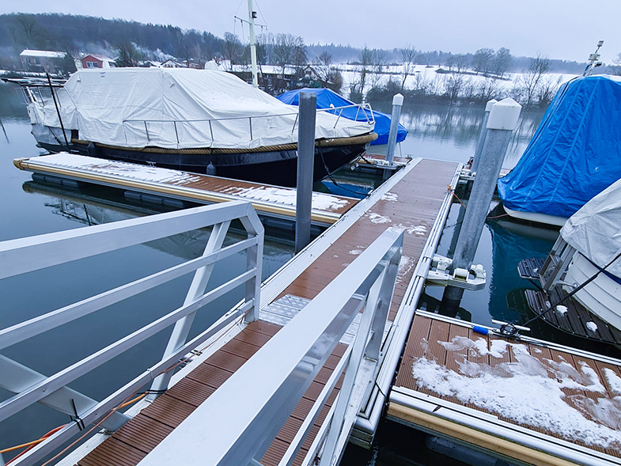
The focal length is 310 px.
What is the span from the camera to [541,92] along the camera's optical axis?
28.2m

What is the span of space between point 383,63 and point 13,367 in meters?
61.8

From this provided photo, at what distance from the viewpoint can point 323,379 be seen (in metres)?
1.99

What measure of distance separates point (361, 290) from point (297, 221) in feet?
9.94

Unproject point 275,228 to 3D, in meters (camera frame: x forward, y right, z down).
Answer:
(5.46, -0.61, -0.08)

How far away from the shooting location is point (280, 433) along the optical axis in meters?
1.67

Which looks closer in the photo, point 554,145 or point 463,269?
point 463,269

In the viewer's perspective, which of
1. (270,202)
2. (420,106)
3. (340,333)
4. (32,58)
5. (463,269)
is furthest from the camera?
(32,58)

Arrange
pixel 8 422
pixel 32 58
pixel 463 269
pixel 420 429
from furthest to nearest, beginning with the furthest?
pixel 32 58, pixel 463 269, pixel 8 422, pixel 420 429

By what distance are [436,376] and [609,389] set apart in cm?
112

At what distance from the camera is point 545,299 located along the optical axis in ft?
11.8

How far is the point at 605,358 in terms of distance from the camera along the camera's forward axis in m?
2.33

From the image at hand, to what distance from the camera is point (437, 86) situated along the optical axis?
38.7 meters

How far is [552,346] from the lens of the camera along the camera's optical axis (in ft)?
7.99

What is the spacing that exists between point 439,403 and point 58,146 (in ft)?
36.3

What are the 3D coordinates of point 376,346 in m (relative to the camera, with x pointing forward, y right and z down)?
(1.93, 0.40, 0.70)

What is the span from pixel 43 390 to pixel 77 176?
698 cm

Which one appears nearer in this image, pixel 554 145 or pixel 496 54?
pixel 554 145

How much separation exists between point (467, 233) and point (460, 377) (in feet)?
5.23

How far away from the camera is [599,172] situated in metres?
5.56

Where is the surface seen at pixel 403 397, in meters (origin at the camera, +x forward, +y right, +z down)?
(1.94, 0.58, 1.02)

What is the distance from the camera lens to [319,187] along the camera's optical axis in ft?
28.6

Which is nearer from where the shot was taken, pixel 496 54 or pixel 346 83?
pixel 346 83
